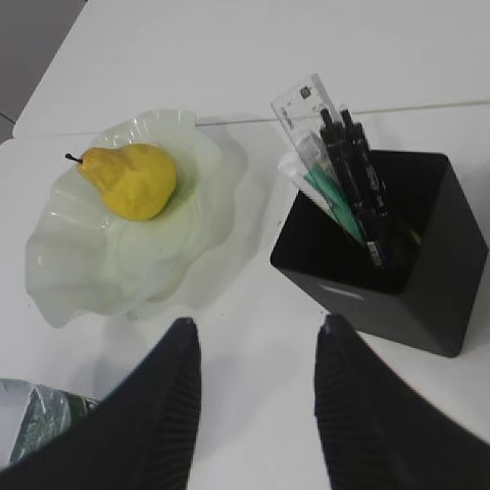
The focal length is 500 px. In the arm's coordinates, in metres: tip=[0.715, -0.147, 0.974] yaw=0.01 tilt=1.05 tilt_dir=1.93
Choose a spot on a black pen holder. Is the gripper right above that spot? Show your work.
Black pen holder: pixel (417, 305)
Spot straight below the gripper: (439, 430)
Error right in the picture ≈ 0.016 m, ignoring height (the point only appears left of the landing spot because of the viewpoint)
Error up in the picture ≈ 0.041 m
Picture right, in the arm's axes = (cos(yaw), sin(yaw)) = (cos(0.01), sin(0.01)) = (1.000, 0.010)
Picture up, in the arm's axes = (-sin(yaw), cos(yaw)) = (-0.010, 1.000)
Move = error right × picture right + error up × picture up = 0.016 × (1.000, 0.010) + 0.041 × (-0.010, 1.000) = (0.016, 0.041) m
Goal = tip + move = (0.715, -0.147) + (0.016, 0.041) = (0.731, -0.106) m
Length of the move = √(0.016² + 0.041²) = 0.044 m
Lined up (within 0.02 m)? 0.044 ≥ 0.02, so no
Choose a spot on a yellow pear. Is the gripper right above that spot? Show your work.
Yellow pear: pixel (133, 176)
Spot straight below the gripper: (439, 430)
Error right in the picture ≈ -0.215 m
Error up in the picture ≈ 0.225 m
Picture right, in the arm's axes = (cos(yaw), sin(yaw)) = (cos(0.01), sin(0.01)) = (1.000, 0.010)
Picture up, in the arm's axes = (-sin(yaw), cos(yaw)) = (-0.010, 1.000)
Move = error right × picture right + error up × picture up = -0.215 × (1.000, 0.010) + 0.225 × (-0.010, 1.000) = (-0.217, 0.223) m
Goal = tip + move = (0.715, -0.147) + (-0.217, 0.223) = (0.498, 0.076) m
Length of the move = √((-0.217)² + 0.223²) = 0.311 m
Lined up (within 0.02 m)? 0.311 ≥ 0.02, so no
